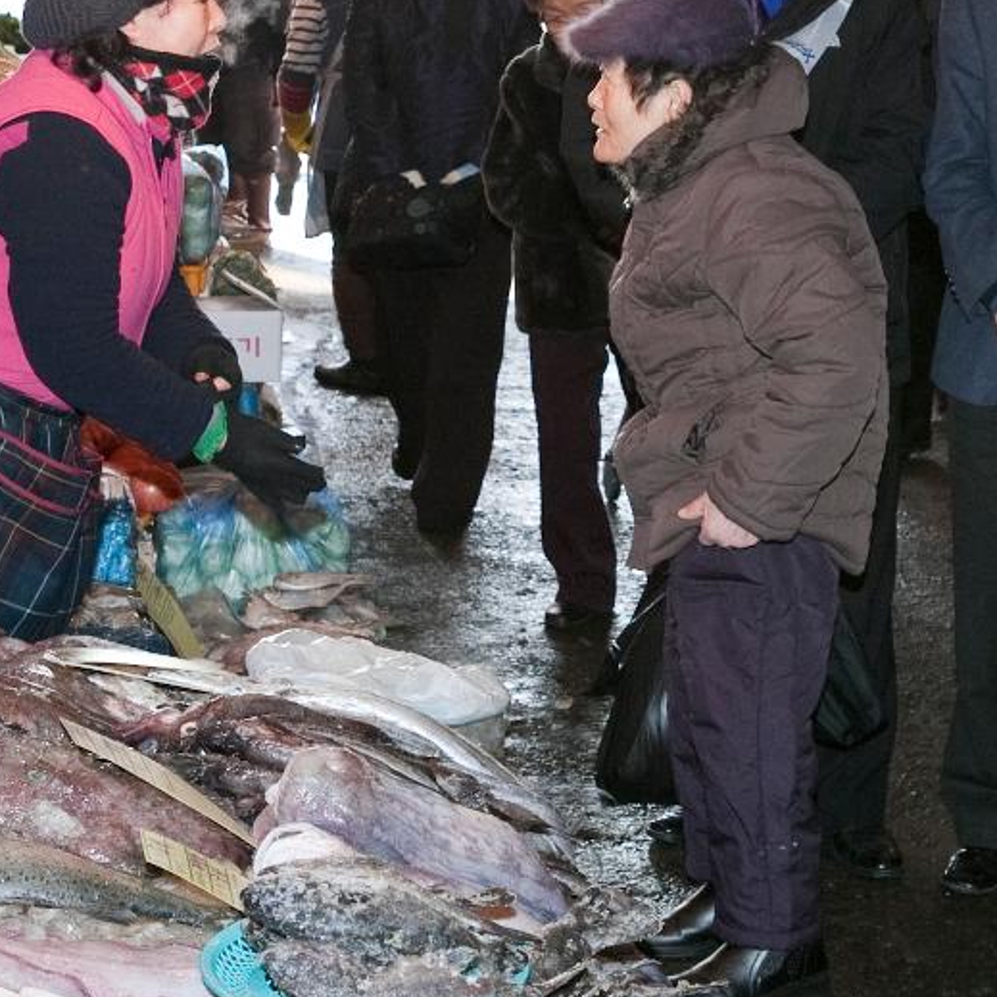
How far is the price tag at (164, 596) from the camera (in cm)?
536.7
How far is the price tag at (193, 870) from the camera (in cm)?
306.2
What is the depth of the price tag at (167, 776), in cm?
324.0
